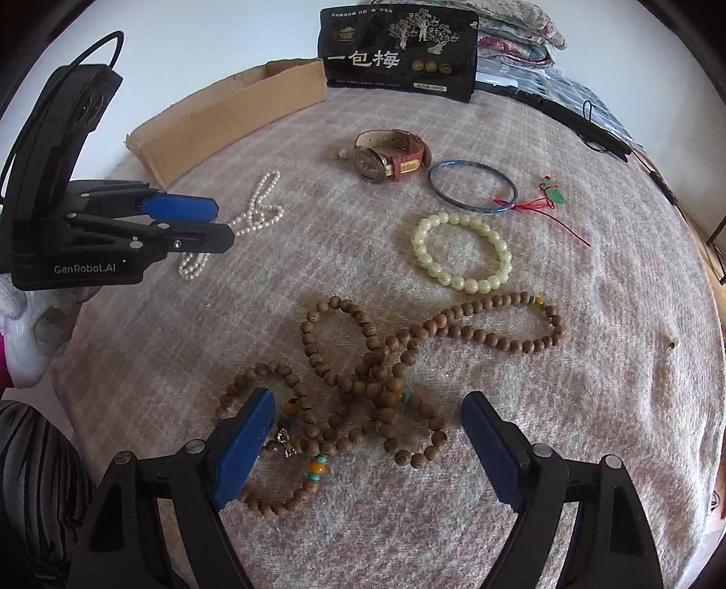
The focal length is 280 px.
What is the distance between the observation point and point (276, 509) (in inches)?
3.72

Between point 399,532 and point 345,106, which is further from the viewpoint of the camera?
point 345,106

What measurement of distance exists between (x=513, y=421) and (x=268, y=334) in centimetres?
12.8

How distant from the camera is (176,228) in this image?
0.121 metres

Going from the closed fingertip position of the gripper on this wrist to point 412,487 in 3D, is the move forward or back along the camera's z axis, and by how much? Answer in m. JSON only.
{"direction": "back", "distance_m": 0.029}

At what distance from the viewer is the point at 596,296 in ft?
0.442

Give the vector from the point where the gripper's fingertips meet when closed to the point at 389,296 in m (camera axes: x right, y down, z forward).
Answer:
(0.011, -0.046, 0.014)

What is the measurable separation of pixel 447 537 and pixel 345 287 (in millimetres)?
133

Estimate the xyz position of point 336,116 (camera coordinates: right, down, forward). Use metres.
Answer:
(-0.033, -0.228, 0.260)

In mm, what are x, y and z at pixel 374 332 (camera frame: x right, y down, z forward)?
(4, 8, 127)

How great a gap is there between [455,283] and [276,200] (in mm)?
141

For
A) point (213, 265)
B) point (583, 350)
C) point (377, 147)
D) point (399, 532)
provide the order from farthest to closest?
1. point (377, 147)
2. point (213, 265)
3. point (583, 350)
4. point (399, 532)

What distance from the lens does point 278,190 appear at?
19.4cm

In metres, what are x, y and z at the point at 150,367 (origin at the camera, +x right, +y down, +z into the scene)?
(-0.133, 0.033, 0.133)

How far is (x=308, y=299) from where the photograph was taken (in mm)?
146

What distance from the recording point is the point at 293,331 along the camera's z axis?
0.454 feet

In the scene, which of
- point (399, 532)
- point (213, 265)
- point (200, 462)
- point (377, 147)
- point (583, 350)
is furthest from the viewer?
point (377, 147)

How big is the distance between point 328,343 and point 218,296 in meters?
0.077

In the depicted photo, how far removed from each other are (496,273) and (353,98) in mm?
321

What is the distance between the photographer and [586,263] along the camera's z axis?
0.146 m

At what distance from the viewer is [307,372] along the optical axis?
0.128 m

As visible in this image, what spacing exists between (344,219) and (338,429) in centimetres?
12.6

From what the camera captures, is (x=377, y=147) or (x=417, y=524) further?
(x=377, y=147)

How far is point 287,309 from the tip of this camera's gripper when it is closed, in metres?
0.060

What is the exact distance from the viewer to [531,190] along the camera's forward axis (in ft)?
0.596

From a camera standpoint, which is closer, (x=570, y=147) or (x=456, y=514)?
(x=456, y=514)

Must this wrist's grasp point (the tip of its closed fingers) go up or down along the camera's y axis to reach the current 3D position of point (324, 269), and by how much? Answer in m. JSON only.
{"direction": "up", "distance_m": 0.062}
